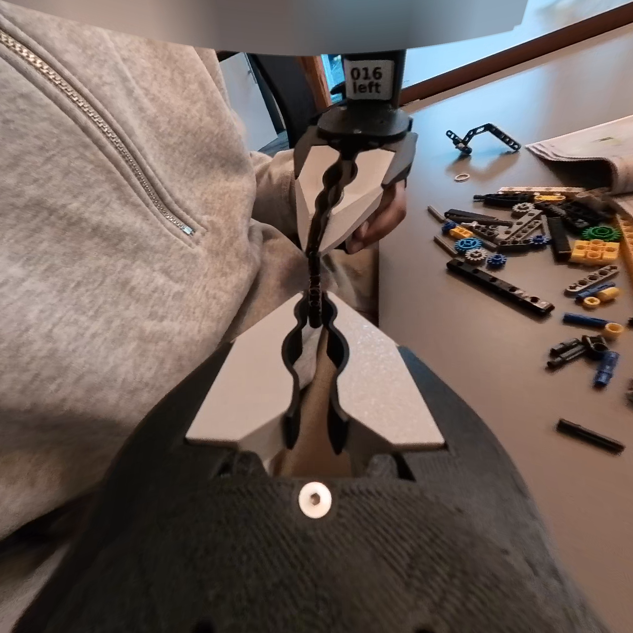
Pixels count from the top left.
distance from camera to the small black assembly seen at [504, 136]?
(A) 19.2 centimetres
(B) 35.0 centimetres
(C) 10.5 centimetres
B
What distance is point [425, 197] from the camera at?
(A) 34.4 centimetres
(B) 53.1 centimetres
A
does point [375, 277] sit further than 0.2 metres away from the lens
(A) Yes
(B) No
A
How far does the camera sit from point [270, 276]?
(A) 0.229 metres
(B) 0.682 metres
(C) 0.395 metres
A
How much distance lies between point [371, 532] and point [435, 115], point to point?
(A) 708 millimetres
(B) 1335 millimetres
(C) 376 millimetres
A
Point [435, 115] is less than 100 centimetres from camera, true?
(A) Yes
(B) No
A
